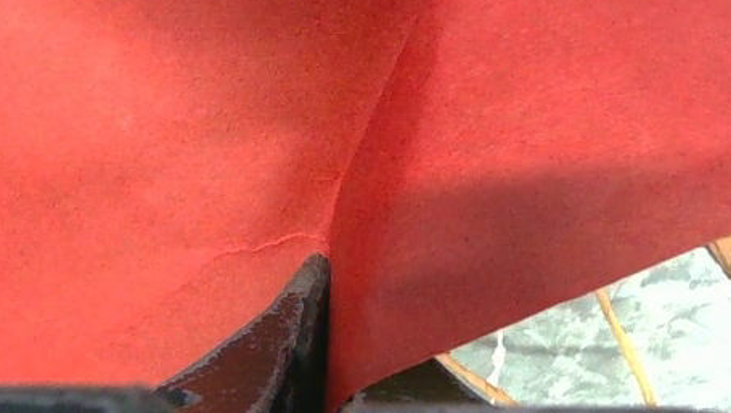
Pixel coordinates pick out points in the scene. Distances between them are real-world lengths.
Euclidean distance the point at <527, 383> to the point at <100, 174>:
9.3 in.
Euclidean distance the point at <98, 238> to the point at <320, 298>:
4.3 in.
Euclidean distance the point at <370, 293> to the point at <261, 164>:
3.6 in.
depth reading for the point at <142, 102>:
7.9 in.
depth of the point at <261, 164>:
7.8 in.
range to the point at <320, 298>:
4.6 in.
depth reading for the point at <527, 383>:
13.7 in.
